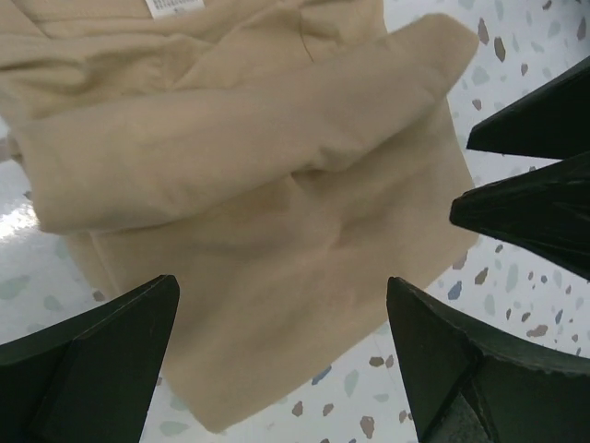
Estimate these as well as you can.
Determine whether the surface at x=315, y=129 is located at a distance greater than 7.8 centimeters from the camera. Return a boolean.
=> True
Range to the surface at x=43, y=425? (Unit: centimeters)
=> About 7.0 centimeters
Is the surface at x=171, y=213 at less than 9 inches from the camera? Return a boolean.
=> True
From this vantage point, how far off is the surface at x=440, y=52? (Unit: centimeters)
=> About 20.0 centimeters
